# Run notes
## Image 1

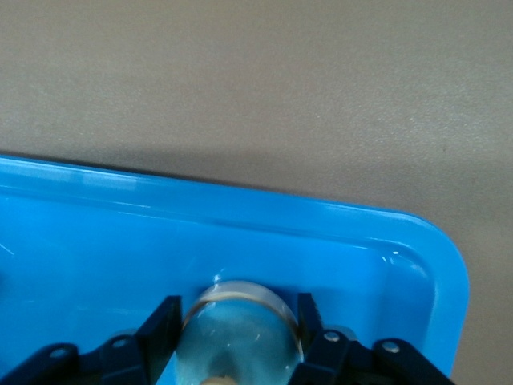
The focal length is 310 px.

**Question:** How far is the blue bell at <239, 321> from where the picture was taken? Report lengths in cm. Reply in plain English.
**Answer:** The blue bell at <239, 321> lies at roughly 12.8 cm from the camera.

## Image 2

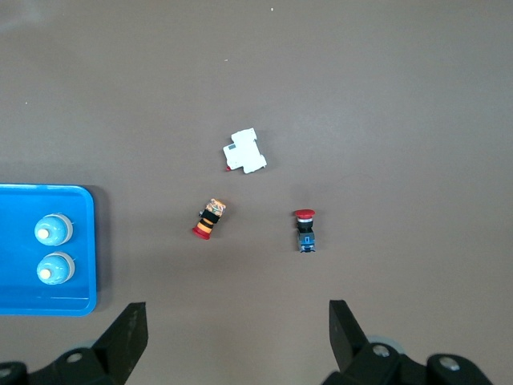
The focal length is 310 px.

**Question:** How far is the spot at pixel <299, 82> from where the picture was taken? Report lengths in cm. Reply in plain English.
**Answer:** The camera's distance to the spot at pixel <299, 82> comes out to 59.3 cm.

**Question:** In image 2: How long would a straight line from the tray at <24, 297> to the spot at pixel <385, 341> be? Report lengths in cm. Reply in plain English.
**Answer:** The vector from the tray at <24, 297> to the spot at pixel <385, 341> has a length of 75.7 cm.

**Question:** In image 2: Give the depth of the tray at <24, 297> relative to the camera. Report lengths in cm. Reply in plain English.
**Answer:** Looking through the camera, the tray at <24, 297> is about 64.3 cm away.

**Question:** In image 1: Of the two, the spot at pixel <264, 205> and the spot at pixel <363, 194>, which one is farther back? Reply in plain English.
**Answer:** Between the spot at pixel <363, 194> and the spot at pixel <264, 205>, the one that lies farther from the camera is the spot at pixel <363, 194>.

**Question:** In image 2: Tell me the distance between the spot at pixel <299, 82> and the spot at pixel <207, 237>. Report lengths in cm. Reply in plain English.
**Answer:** A straight line from the spot at pixel <299, 82> to the spot at pixel <207, 237> would be 34.5 cm long.

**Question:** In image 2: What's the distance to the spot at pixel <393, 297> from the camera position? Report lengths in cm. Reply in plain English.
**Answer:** The estimated depth of the spot at pixel <393, 297> from the camera is 63.0 cm.

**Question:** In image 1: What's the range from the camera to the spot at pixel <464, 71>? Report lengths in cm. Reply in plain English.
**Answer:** The image puts the spot at pixel <464, 71> at a depth of 14.5 cm.

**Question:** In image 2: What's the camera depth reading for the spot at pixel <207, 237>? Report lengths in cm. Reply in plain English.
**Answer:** From the lens, the spot at pixel <207, 237> is about 59.6 cm away.

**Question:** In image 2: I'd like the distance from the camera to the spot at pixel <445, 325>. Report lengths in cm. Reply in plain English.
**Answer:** Relative to the camera, the spot at pixel <445, 325> sits at a depth of 63.3 cm.

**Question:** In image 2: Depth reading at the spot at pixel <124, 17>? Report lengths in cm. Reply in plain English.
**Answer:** The range from the camera to the spot at pixel <124, 17> is 58.9 cm.

